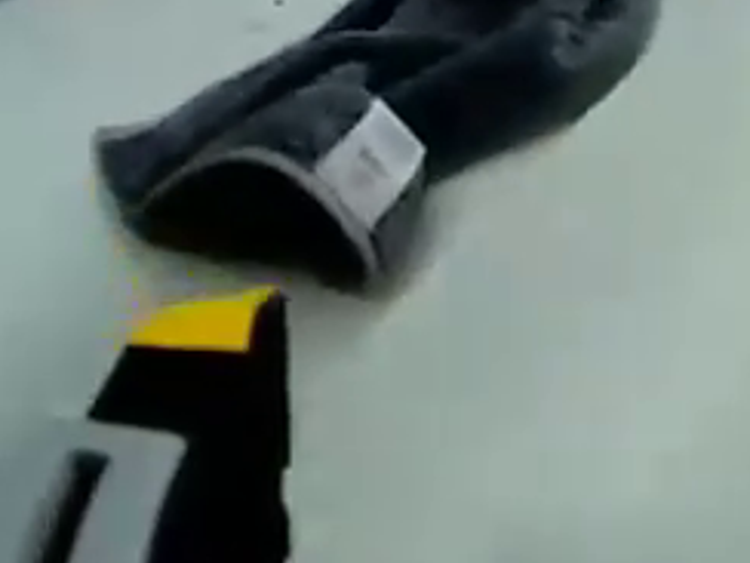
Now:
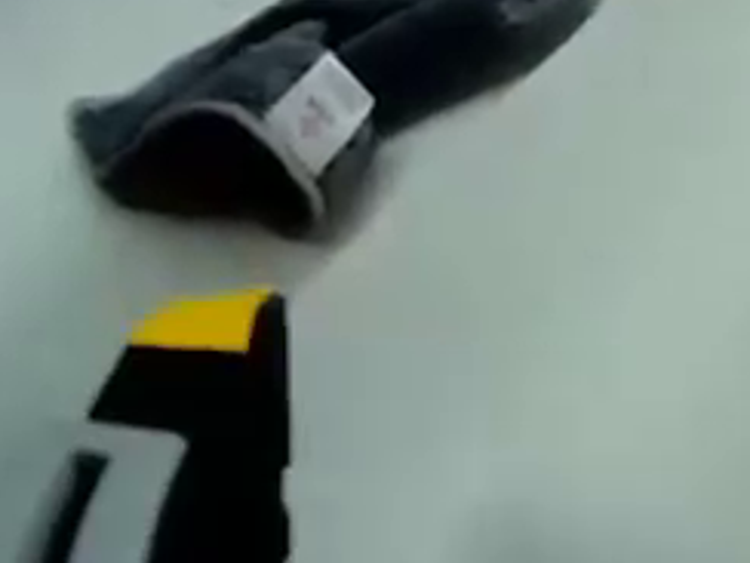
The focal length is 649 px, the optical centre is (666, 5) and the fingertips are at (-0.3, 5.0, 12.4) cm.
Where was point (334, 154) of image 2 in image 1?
[386, 207]
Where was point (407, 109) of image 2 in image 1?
[455, 157]
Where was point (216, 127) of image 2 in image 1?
[263, 177]
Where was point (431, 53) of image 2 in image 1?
[479, 99]
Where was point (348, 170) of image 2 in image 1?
[399, 223]
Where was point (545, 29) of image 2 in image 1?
[595, 74]
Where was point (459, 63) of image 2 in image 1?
[508, 110]
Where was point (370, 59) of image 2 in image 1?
[418, 107]
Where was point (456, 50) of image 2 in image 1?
[505, 97]
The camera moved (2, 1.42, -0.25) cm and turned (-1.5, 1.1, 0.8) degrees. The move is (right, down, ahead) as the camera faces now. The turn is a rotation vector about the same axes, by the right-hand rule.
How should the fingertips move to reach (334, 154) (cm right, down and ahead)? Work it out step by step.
Match in image 1: (386, 207)
Lens distortion: too large to triangulate
Estimated depth: about 22.4 cm
Right of the camera: about -12.9 cm
Down from the camera: about 5.8 cm
Offset = (right, down, depth) - fingertips = (-12.9, 5.8, 22.4) - (-0.3, 5.0, 12.4) = (-12.6, 0.8, 10.0) cm
Would the fingertips close on that exact spot? no
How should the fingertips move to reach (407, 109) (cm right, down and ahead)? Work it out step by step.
Match in image 1: (455, 157)
Lens distortion: too large to triangulate
Estimated depth: about 28.7 cm
Right of the camera: about -12.2 cm
Down from the camera: about 4.9 cm
Offset = (right, down, depth) - fingertips = (-12.2, 4.9, 28.7) - (-0.3, 5.0, 12.4) = (-11.9, -0.1, 16.3) cm
Would the fingertips close on that exact spot? no
